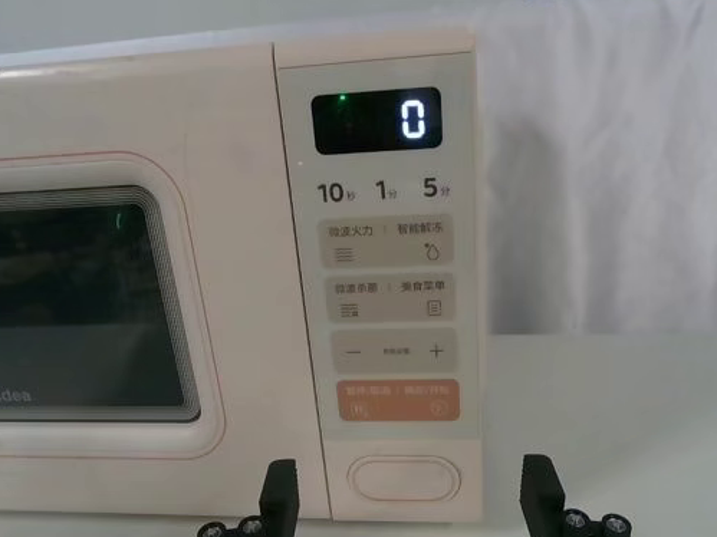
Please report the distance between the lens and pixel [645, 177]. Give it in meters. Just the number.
0.543
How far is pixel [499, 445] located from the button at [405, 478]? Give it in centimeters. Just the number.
11.1
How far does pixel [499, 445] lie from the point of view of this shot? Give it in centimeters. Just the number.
36.9
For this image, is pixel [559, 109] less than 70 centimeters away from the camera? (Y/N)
Y
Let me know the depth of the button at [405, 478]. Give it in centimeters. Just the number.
28.3
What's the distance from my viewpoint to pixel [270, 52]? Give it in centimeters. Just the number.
23.2
